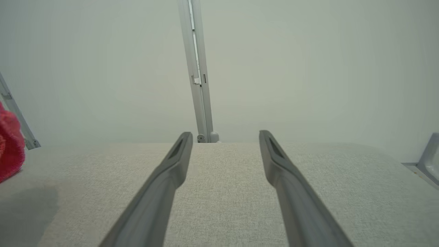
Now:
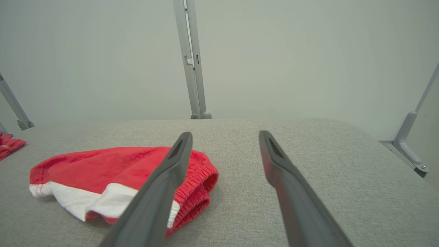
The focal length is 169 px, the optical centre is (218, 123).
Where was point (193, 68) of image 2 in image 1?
[200, 85]
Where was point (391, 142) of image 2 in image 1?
[415, 164]
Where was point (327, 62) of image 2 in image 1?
[341, 80]
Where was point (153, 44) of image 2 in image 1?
[159, 63]
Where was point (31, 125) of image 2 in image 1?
[37, 144]
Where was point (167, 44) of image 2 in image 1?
[174, 63]
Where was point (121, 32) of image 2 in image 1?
[128, 52]
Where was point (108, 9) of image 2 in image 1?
[116, 30]
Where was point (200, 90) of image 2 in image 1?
[206, 109]
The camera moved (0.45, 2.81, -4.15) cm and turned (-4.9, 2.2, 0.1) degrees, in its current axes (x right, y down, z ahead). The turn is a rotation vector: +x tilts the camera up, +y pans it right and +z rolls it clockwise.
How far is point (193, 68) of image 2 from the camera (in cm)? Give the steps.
Match in image 1: (200, 85)
Lens distortion: small
With the camera's turn undone = (200, 85) rotated by (4.9, -2.2, -0.1) degrees = (193, 69)
Parallax in y = 69 − 68 = 1 px, too small to triangulate
Depth ≈ 72.8 cm
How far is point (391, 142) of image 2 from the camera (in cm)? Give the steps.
Match in image 1: (415, 164)
Lens distortion: too large to triangulate
Depth ≈ 79.9 cm
